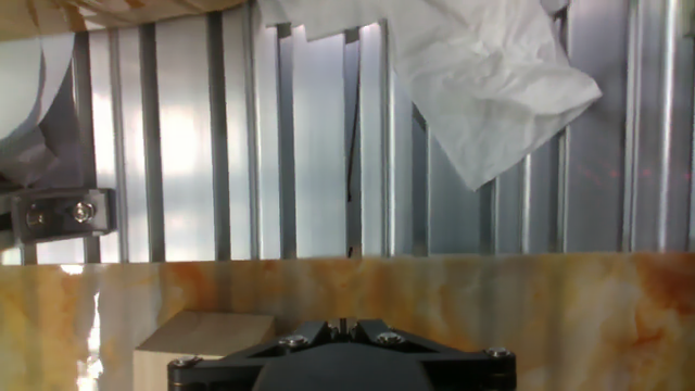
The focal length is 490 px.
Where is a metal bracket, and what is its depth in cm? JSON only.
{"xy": [54, 213], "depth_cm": 28.2}
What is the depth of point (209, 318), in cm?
29.3
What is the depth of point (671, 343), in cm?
29.3
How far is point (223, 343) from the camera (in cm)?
26.5
